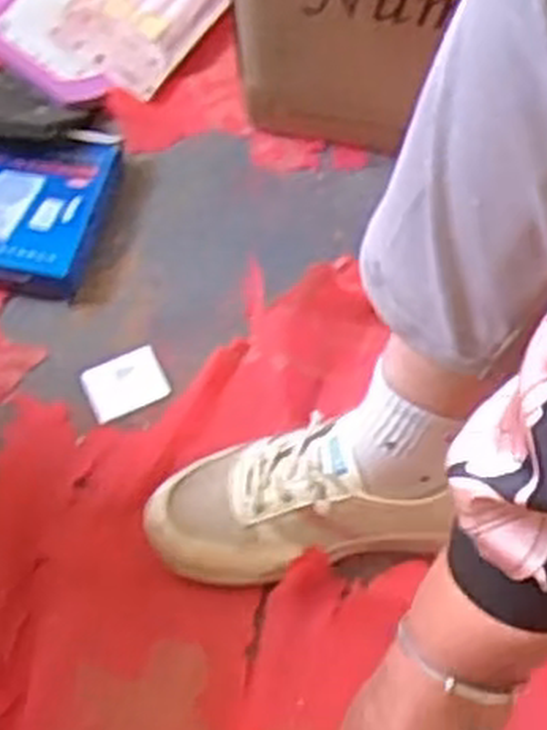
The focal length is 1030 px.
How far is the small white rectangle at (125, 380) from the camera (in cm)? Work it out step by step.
Edges: (87, 401), (163, 369)
Real span: about 6.0 cm
Span in the image = sqrt((163 - 87)^2 + (401 - 369)^2) = 82 px
Depth = focal length * real span / span in the image = 1030 * 6.0 / 82 = 75.4 cm
